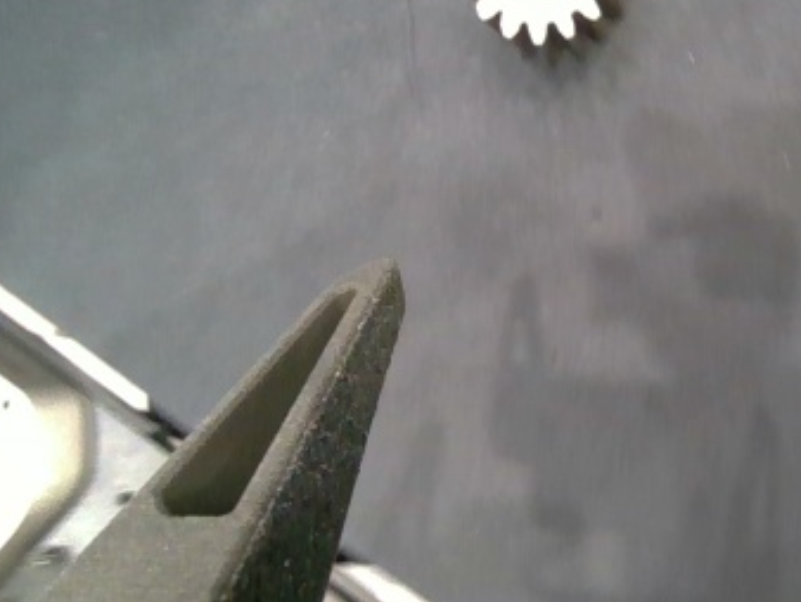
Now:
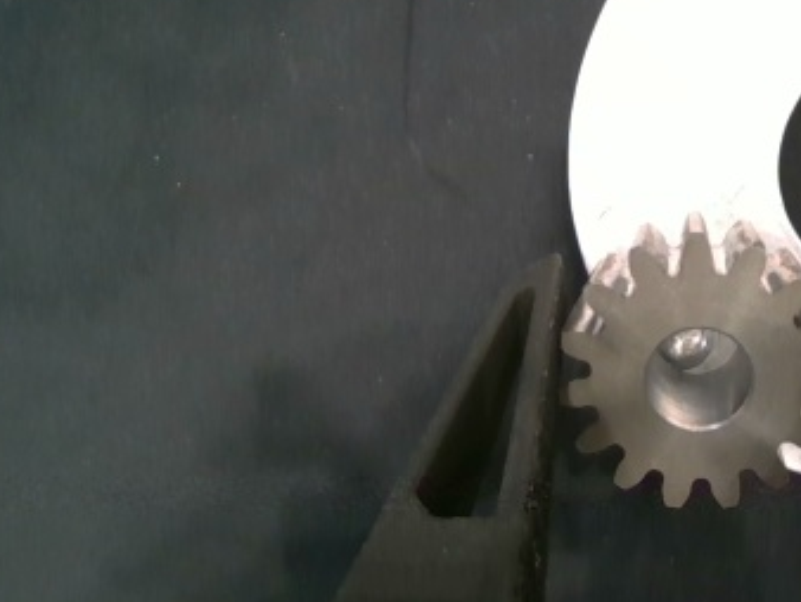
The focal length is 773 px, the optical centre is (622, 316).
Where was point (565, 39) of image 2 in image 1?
out of view
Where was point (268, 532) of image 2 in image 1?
out of view
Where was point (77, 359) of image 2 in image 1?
out of view
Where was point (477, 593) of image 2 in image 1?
on the gripper
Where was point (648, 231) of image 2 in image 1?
out of view
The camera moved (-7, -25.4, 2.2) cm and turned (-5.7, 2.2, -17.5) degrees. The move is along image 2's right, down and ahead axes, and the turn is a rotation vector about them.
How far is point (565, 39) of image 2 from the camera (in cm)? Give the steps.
In image 1: out of view, so can't triangulate
Depth ≈ 16.1 cm
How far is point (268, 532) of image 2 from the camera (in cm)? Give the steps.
In image 1: out of view, so can't triangulate
Depth ≈ 19.4 cm
